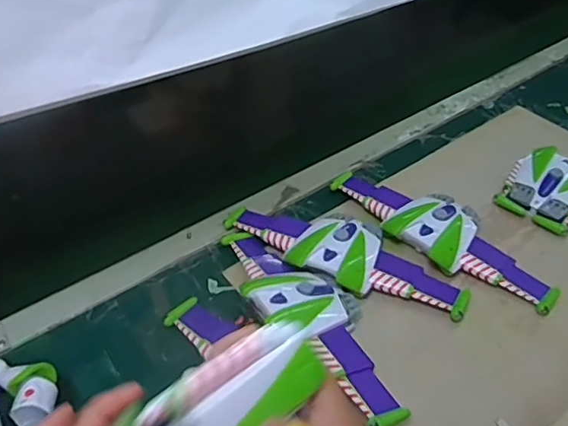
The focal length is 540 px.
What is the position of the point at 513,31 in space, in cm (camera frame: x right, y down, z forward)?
(59.9, -47.3, 138.7)

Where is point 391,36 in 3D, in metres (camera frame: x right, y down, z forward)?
(0.326, -0.533, 1.609)

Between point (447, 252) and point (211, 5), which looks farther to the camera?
point (447, 252)

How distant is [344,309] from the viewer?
21.50 inches

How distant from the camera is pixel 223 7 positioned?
48.1cm

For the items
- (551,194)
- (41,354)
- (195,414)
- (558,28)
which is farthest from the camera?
(558,28)

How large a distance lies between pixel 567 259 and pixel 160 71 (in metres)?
0.495

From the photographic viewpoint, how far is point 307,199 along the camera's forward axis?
27.94 inches

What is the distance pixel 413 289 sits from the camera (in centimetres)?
57.9

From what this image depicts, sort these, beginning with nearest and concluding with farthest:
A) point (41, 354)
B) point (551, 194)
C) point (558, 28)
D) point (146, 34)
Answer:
point (146, 34)
point (41, 354)
point (551, 194)
point (558, 28)

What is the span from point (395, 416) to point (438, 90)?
53.52 inches

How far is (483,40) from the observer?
1.449 metres

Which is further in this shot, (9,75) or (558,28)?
(558,28)

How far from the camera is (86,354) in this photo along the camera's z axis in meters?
0.553

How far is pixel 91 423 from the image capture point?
29.6 centimetres

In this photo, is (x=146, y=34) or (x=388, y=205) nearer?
(x=146, y=34)

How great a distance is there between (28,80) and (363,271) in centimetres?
36.8

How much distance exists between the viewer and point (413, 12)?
152.1cm

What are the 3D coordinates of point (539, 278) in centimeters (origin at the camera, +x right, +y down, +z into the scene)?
(28.5, 7.3, 60.4)

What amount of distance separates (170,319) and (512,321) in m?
0.358

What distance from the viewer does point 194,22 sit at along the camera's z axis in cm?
47.4

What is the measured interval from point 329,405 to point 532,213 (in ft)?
1.528

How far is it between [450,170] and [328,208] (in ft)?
0.668
